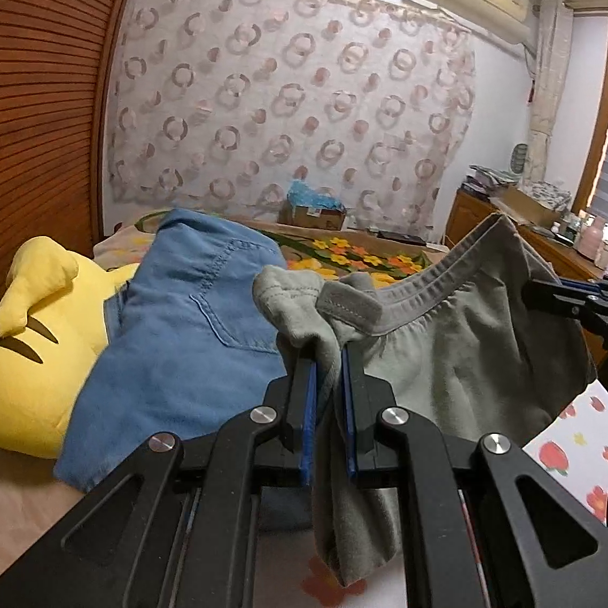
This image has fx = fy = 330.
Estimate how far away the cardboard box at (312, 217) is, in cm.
196.5
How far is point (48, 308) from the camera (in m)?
0.365
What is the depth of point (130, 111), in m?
1.488
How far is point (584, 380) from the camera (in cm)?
15.5
